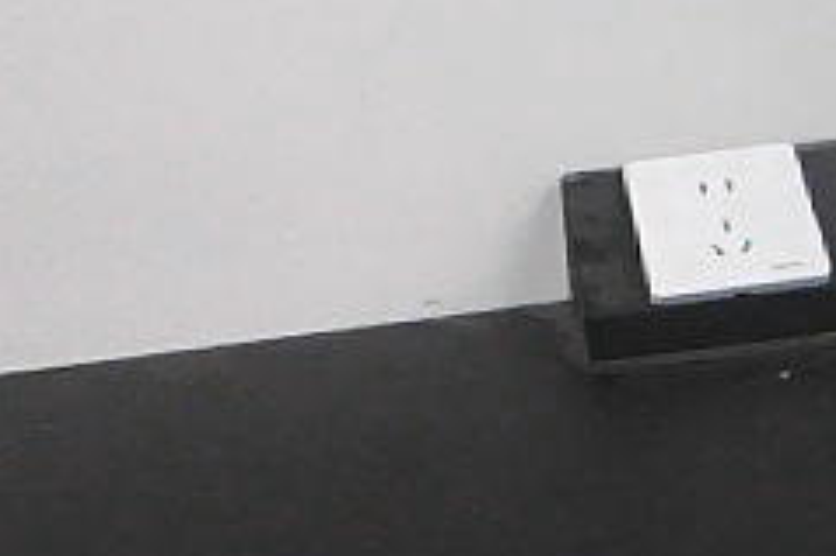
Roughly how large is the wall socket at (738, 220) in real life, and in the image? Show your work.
Real size ≈ 8.5 cm
Endpoints: (638, 234), (814, 211)
Size in the image = √((814 − 638)² + (234 − 211)²) = 177 px
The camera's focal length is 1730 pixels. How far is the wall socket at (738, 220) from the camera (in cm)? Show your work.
Depth = focal length × real size / size in the image = 1730 × 8.5 / 177 = 83.1 cm
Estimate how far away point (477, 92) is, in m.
0.853
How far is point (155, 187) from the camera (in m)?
0.859
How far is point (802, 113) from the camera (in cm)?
86.7
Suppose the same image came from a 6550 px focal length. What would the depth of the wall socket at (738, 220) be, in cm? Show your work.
Depth = focal length × real size / size in the image = 6550 × 8.5 / 177 = 314.5 cm
